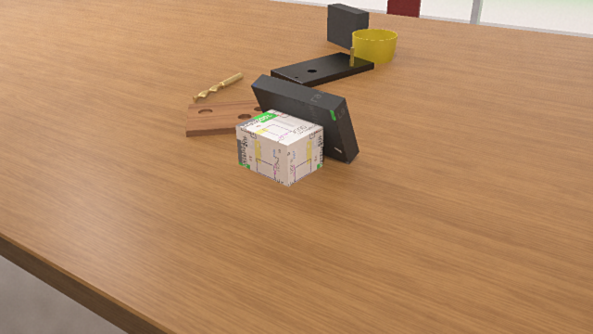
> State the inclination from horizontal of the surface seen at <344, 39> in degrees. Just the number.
90
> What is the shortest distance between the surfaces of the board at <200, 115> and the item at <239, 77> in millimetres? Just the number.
22
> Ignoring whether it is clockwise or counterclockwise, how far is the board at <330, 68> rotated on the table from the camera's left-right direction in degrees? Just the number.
38
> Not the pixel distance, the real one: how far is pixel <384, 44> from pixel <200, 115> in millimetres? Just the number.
330
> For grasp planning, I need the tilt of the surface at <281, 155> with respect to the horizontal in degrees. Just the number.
90
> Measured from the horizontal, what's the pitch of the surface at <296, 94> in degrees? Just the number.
25
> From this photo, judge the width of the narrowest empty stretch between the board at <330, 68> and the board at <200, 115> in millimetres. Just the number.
68
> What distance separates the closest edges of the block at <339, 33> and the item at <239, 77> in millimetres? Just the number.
219
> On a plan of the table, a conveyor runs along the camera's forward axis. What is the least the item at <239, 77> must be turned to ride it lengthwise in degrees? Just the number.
30
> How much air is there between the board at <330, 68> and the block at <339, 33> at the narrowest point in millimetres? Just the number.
40
